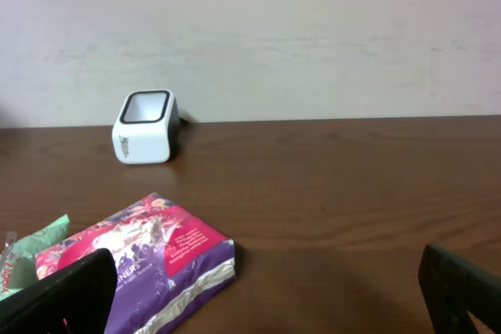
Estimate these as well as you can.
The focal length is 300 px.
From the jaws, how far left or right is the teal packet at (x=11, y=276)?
Left by 20.9 centimeters
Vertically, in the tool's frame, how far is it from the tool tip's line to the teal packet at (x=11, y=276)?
Down by 11.5 centimeters
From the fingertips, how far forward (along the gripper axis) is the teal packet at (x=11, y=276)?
11.3 centimeters
